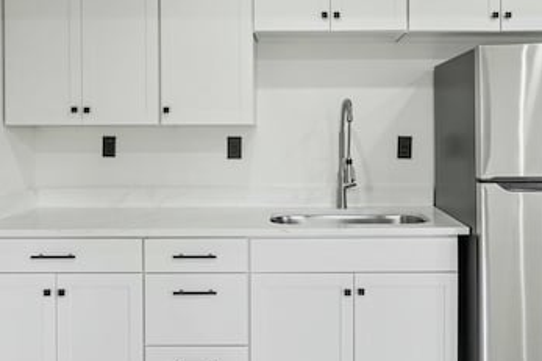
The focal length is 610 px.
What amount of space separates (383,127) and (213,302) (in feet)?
4.23

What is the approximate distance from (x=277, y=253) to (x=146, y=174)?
1.01 meters

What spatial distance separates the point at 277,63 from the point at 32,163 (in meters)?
1.38

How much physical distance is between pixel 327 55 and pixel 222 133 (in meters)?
0.69

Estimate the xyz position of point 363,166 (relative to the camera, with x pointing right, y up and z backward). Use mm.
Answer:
(493, 77, -3215)

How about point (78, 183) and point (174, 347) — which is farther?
point (78, 183)

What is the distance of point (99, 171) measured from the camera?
3257mm

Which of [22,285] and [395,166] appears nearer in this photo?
[22,285]

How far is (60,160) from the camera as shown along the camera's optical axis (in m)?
3.25

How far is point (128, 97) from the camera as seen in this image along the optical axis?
2880mm

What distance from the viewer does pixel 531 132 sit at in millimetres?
2327

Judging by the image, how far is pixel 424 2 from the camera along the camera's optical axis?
9.05 ft

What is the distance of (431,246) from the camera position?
2573mm

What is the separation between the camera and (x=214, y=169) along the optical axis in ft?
10.6

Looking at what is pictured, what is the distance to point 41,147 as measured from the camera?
3.25 m

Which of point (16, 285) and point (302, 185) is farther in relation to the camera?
point (302, 185)

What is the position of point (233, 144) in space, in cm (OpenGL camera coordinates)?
(-20, 19, -322)

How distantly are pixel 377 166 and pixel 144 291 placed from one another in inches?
53.3

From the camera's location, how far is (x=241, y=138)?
10.6ft

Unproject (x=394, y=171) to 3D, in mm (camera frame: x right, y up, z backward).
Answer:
(660, 52, -3209)

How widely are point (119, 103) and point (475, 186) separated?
5.44ft
